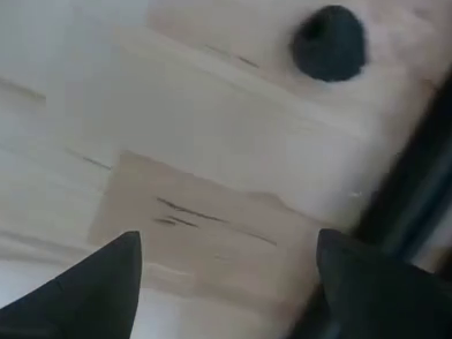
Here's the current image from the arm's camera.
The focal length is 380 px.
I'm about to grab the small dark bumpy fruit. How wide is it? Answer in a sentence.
The real-world width of the small dark bumpy fruit is close to 2.4 cm.
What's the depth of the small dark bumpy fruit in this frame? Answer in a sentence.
The small dark bumpy fruit is at a depth of 12.4 cm.
